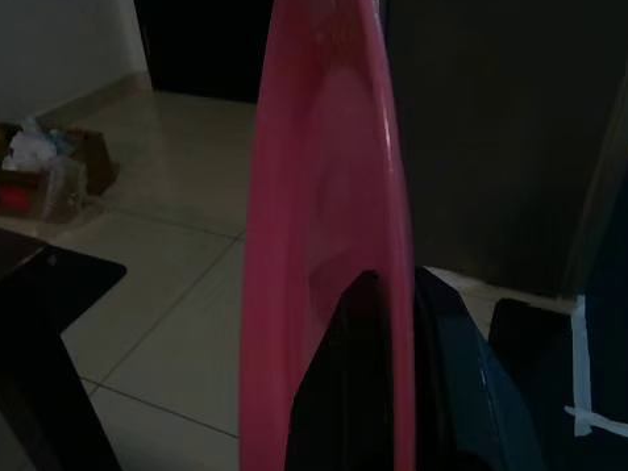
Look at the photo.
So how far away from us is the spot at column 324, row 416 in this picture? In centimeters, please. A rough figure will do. Depth: 7 centimeters.
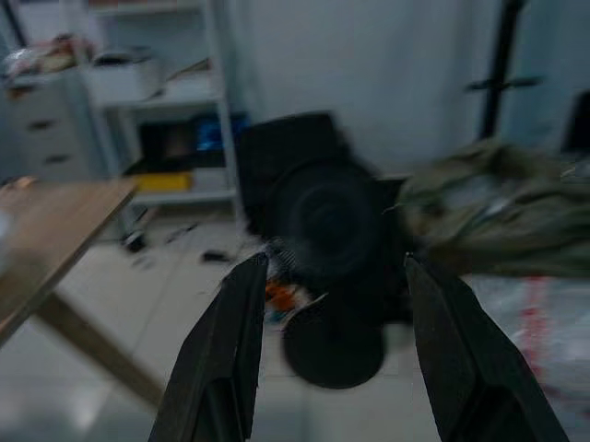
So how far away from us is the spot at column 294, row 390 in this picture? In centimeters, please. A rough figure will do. Depth: 97 centimeters.
